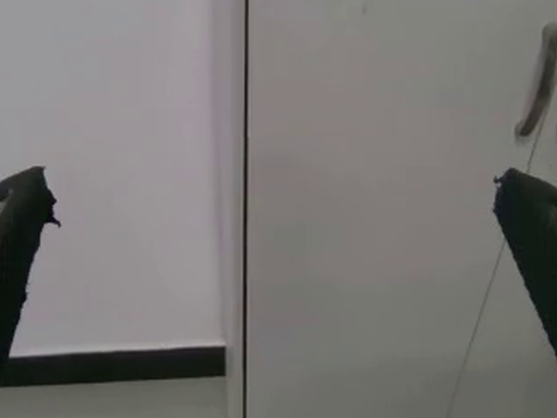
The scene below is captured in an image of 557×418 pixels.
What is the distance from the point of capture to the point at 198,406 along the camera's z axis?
0.812m

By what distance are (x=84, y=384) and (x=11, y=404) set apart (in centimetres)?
10.0

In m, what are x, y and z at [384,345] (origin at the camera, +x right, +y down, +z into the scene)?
(0.093, 0.123, 0.544)

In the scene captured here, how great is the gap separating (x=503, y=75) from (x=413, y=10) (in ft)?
0.269

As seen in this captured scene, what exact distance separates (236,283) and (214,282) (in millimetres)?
299

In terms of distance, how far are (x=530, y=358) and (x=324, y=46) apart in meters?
0.383

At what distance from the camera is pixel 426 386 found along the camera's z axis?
1.939ft

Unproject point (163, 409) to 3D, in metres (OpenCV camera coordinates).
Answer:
(-0.160, 0.276, 0.804)

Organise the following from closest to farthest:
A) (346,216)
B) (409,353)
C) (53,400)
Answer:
(346,216) → (409,353) → (53,400)

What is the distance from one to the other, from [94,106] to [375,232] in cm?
32.9

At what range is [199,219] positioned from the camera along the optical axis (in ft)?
2.318

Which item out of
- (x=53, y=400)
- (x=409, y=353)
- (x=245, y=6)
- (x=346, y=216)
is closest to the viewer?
(x=245, y=6)

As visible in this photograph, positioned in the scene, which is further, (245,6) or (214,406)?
(214,406)

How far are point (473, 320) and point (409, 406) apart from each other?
128mm

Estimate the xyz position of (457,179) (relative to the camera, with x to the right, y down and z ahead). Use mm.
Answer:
(128, -21, 445)

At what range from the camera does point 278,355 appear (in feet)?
1.730

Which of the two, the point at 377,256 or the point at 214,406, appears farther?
the point at 214,406

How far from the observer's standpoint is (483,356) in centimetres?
57.2

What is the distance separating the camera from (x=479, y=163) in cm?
44.0

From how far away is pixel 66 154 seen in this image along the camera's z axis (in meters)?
0.634

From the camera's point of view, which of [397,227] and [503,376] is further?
[503,376]

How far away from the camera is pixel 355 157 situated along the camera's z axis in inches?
16.45

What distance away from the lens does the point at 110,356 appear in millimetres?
797
